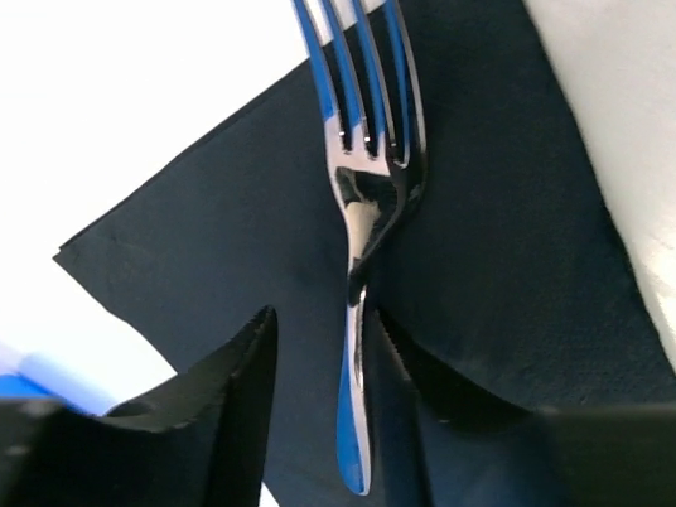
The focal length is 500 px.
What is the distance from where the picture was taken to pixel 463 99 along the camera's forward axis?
106 mm

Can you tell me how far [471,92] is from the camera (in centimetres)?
10.4

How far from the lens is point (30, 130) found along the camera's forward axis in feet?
0.665

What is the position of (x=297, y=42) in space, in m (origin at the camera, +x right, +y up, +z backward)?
(-0.010, 0.051, -0.121)

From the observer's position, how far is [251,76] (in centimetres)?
13.2

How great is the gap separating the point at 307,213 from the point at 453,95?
5.5 centimetres

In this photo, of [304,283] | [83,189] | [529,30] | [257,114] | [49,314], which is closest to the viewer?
[529,30]

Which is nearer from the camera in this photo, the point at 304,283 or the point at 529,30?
the point at 529,30

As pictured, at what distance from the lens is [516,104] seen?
0.101 meters

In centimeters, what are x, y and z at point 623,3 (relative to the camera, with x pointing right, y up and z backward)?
(4.9, 4.3, -8.5)

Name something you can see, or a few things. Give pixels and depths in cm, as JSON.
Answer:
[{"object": "fork", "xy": [361, 199], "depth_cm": 12.4}]

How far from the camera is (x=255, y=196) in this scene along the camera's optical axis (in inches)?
5.96

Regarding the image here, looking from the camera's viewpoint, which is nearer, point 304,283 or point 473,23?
point 473,23

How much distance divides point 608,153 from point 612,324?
4.1 centimetres

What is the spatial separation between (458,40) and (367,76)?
21 mm

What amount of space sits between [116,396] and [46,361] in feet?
0.265

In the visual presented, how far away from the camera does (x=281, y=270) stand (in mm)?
162

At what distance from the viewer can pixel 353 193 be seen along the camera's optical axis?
0.124m
